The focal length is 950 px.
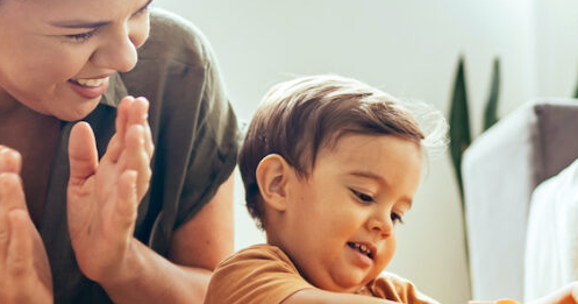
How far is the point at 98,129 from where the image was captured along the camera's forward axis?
0.96 meters

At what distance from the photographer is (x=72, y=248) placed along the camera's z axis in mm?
941

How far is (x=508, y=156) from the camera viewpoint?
1636mm

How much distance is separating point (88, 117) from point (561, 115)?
90 centimetres

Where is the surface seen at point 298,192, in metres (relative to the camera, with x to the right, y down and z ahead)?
(0.01, 0.04, 0.88)

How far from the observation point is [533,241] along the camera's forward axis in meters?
1.44

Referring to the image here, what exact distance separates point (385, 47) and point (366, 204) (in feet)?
4.80

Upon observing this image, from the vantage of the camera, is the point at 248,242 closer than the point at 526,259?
No

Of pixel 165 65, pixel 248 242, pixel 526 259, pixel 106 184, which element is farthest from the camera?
pixel 248 242

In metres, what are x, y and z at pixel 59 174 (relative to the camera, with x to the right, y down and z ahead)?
(-0.22, 0.02, 0.93)

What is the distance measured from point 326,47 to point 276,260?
4.73 ft

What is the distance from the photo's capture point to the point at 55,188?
3.07 ft

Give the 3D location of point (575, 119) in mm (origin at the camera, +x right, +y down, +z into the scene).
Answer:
(484, -56, 1573)

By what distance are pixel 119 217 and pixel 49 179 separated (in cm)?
16

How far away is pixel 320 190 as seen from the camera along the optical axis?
86cm

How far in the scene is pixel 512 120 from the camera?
1640mm

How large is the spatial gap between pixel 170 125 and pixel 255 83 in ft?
3.79

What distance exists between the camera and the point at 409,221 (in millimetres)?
2219

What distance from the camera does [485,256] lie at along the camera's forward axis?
176 cm

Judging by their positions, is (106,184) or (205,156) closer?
(106,184)

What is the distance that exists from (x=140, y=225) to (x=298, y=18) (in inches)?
50.8

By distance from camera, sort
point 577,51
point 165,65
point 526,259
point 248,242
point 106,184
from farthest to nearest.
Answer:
1. point 577,51
2. point 248,242
3. point 526,259
4. point 165,65
5. point 106,184

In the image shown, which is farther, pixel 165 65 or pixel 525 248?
pixel 525 248
